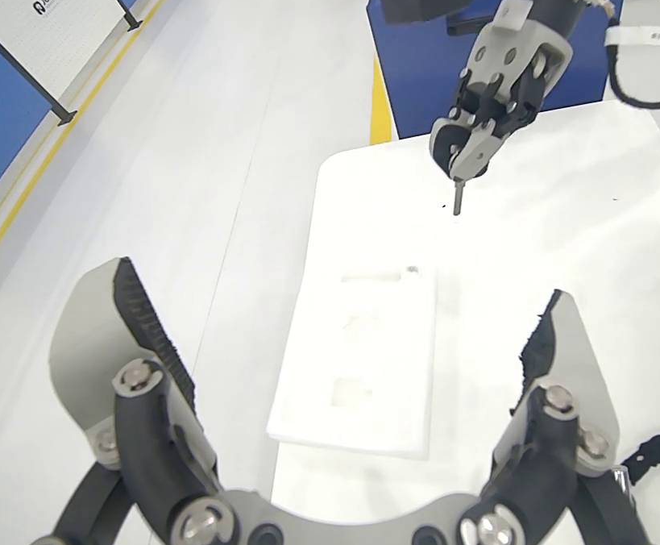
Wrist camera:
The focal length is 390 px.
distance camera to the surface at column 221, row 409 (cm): 125.6
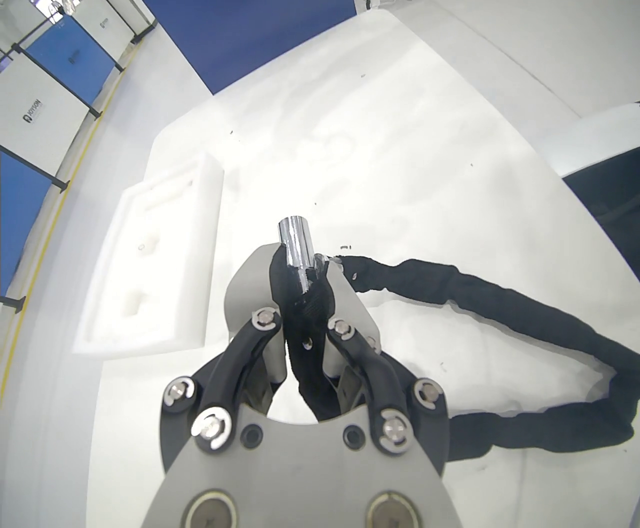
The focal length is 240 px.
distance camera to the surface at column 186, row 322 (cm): 26.5
